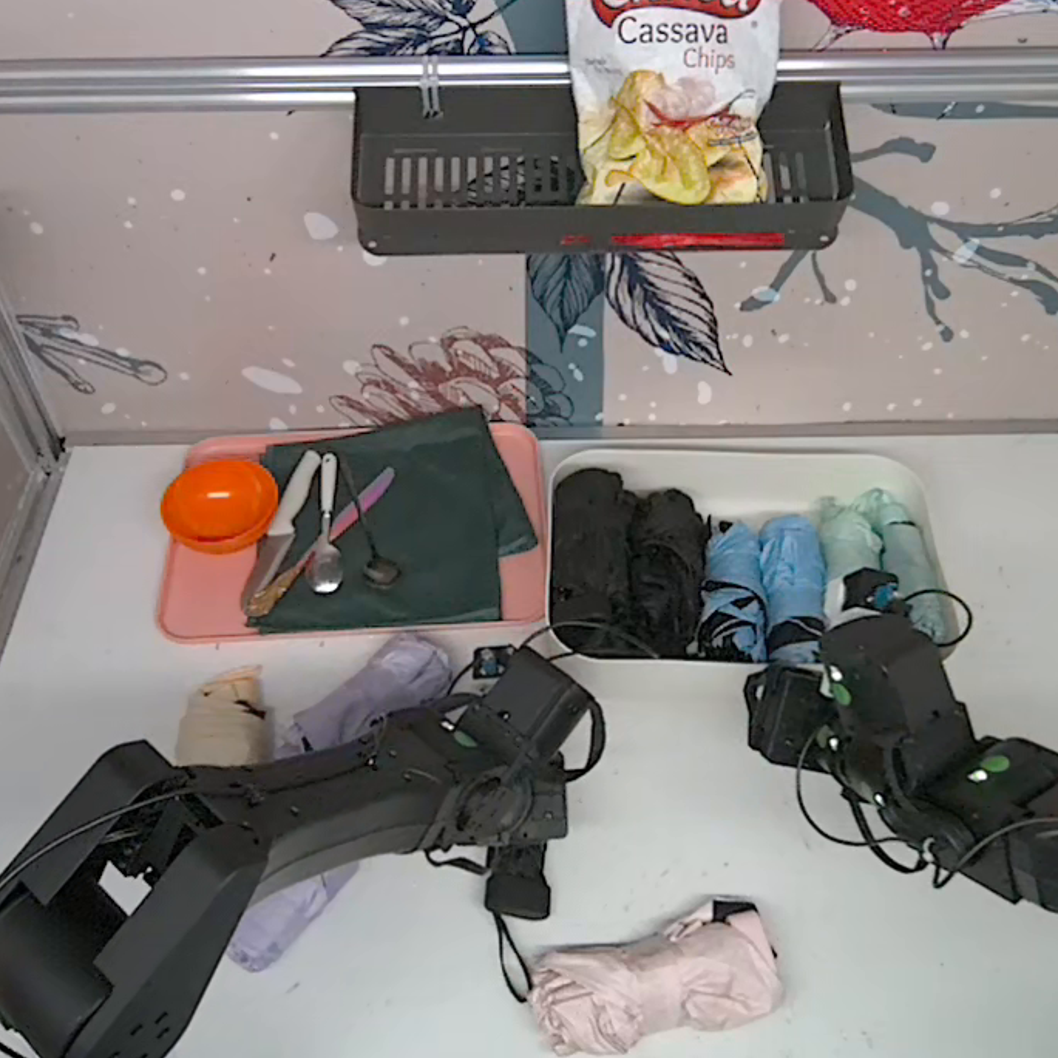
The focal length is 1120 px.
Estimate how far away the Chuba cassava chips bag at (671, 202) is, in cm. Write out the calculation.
Edges: (579, 204), (763, 200)
True size ≈ 14.5 cm
Apparent size = √((763 - 579)² + (204 - 200)²) = 184 px
Depth = focal length × true size / apparent size = 1120 × 14.5 / 184 = 88.3 cm
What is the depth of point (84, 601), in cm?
108.4
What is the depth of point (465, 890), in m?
0.892
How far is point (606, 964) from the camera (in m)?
0.814
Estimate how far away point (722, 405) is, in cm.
125.6
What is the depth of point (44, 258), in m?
1.107
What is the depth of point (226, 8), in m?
0.919
